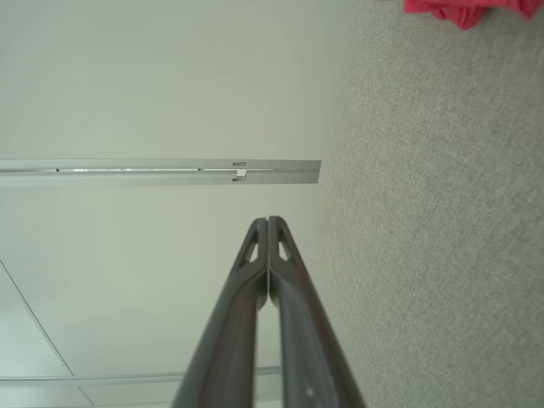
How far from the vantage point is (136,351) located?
1.134 m

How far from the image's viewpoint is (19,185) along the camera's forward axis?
709 mm

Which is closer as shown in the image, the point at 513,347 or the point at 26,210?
the point at 513,347

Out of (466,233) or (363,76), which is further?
(363,76)

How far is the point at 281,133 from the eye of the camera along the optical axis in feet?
2.348

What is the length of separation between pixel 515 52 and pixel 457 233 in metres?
0.092

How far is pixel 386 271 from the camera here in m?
0.226

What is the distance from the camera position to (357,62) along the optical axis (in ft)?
0.951

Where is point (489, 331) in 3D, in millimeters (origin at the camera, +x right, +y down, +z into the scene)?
(108, 63, 140)

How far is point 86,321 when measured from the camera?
1005 millimetres

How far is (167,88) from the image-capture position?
629mm

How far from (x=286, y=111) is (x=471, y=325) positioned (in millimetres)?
612

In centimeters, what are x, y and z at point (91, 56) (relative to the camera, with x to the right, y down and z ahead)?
(-39.1, -32.0, 57.9)

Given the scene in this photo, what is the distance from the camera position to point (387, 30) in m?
0.231

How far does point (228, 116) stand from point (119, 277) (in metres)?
0.657

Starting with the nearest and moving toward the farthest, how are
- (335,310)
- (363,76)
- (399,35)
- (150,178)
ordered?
(399,35)
(363,76)
(335,310)
(150,178)

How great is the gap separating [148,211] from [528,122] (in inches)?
32.30

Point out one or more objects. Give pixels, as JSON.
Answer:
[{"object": "garment", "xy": [468, 8]}]
